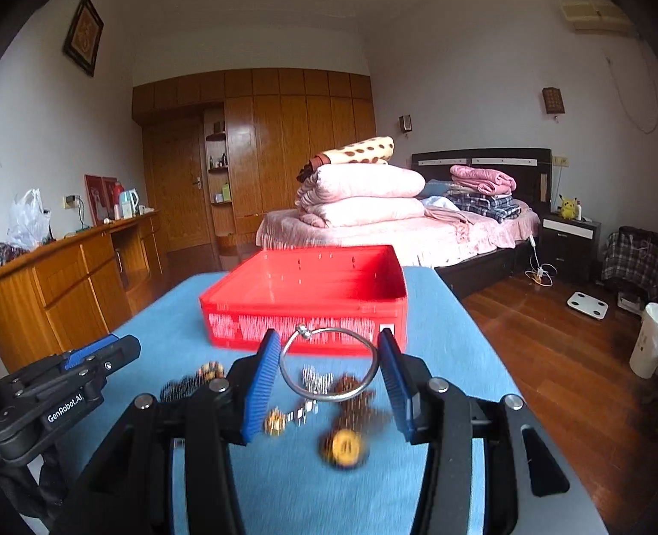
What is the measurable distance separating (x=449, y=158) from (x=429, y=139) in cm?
42.7

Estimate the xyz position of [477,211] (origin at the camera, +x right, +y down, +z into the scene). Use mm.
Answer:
(1008, -385, 1555)

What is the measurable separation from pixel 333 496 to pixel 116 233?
6.927 feet

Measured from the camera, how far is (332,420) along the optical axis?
194mm

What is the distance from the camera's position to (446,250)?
4.153 ft

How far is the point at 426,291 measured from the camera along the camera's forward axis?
42.4cm

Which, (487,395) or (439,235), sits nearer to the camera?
(487,395)

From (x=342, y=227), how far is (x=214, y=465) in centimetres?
124.6

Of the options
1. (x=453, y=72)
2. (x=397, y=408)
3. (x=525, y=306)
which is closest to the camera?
(x=397, y=408)

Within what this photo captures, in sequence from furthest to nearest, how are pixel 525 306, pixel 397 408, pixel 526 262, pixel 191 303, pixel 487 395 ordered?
pixel 526 262 > pixel 525 306 > pixel 191 303 > pixel 487 395 > pixel 397 408

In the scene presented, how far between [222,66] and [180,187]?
75.48 inches

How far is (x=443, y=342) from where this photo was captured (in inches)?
11.05

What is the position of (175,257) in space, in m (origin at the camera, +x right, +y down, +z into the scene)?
(-2.134, -0.142, 3.232)

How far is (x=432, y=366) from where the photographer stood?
0.245 metres

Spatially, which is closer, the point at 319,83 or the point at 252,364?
the point at 252,364

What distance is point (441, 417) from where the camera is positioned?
59 mm

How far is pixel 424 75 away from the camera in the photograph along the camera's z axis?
2.549 m

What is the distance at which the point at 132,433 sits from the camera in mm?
47

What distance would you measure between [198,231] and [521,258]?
4041mm

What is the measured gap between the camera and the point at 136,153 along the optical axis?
106.65 inches

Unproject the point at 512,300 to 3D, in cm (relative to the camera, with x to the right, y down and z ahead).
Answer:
(112.6, 19.9, 132.2)

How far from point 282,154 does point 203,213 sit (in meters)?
1.481

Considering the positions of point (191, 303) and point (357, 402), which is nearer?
point (357, 402)
